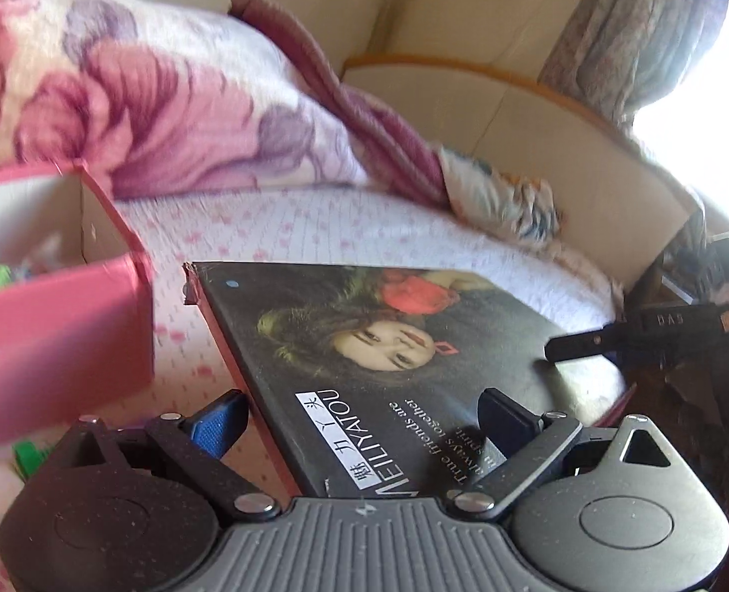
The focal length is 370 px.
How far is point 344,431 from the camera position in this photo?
0.120 meters

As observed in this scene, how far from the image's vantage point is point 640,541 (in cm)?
4.0

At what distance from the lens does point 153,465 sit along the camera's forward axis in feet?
0.259

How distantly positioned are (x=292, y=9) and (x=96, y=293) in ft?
4.588

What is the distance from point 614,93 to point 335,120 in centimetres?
84.1

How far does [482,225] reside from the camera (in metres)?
0.863

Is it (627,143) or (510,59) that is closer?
(627,143)

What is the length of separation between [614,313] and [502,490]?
35.75 inches

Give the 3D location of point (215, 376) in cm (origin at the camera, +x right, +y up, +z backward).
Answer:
(-11.1, -6.0, -26.0)

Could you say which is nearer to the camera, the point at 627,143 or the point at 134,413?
the point at 134,413

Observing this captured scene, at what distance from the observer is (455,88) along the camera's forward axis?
113.2 centimetres

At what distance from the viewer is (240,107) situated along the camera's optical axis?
487mm

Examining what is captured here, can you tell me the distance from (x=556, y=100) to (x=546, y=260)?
0.554 m

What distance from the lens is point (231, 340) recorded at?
5.74 inches

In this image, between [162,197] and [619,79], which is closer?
[162,197]

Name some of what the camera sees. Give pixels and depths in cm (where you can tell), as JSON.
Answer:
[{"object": "green bolt", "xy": [30, 454]}, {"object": "open pink box", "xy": [56, 329], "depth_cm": 14.6}]

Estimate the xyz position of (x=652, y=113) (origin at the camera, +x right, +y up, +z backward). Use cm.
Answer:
(87.6, 56.2, -78.7)

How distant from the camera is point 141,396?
0.715 feet
